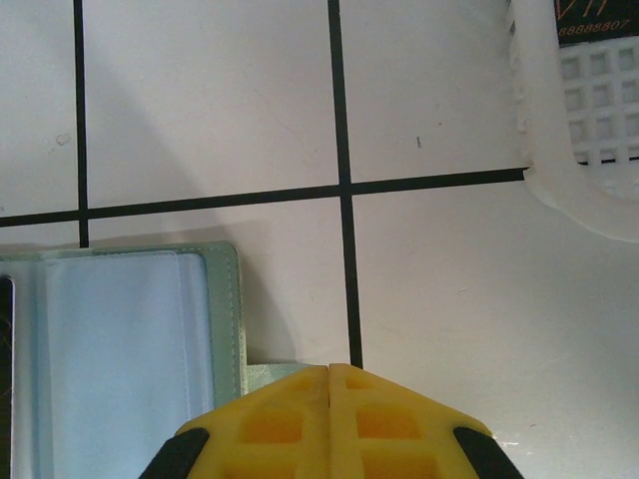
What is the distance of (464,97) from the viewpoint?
0.124 m

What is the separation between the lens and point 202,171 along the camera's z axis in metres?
0.140

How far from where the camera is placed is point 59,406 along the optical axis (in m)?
0.134

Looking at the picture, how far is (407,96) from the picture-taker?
0.419 feet

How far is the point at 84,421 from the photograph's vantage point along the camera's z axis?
133mm

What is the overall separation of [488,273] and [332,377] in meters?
0.065

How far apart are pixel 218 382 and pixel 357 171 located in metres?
0.082

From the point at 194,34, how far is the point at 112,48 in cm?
3.4

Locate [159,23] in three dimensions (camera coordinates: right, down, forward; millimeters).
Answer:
(-60, -82, 145)

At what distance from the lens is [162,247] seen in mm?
137

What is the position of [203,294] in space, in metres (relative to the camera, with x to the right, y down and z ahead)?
(-0.037, 0.017, 0.127)

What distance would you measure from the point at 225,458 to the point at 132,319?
89mm

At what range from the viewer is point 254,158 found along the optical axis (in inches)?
5.37

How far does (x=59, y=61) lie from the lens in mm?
152

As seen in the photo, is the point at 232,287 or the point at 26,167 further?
the point at 26,167

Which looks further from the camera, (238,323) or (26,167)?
(26,167)
